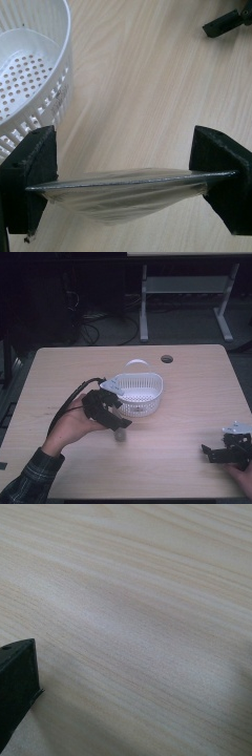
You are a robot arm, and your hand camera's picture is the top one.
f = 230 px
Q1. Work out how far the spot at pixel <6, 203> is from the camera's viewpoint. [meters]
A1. I'd estimate 0.067 meters.

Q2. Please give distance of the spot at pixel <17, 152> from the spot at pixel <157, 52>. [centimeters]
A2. They're about 25.5 centimeters apart.

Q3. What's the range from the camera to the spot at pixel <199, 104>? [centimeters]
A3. Approximately 27.5 centimeters.

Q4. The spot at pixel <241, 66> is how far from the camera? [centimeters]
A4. Estimated at 30.4 centimeters.

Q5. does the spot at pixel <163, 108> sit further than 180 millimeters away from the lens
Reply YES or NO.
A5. YES

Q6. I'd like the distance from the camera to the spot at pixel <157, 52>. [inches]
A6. I'd estimate 11.6 inches.

